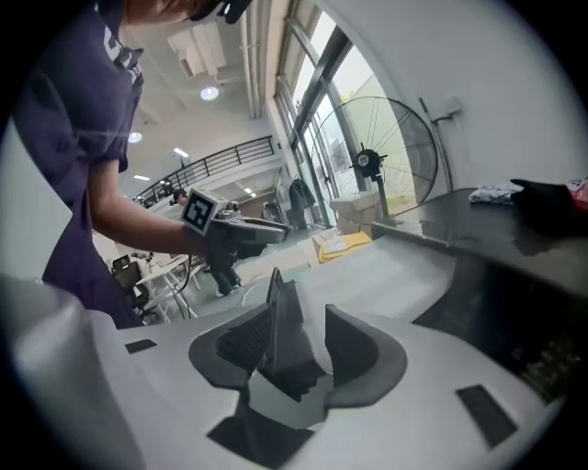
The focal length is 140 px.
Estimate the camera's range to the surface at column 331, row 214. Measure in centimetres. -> Around 341.7 centimetres.
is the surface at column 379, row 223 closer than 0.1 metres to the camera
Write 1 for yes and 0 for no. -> 0
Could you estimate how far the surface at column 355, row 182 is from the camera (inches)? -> Around 72.7 inches.
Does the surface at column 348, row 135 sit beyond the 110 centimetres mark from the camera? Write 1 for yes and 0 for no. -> 1
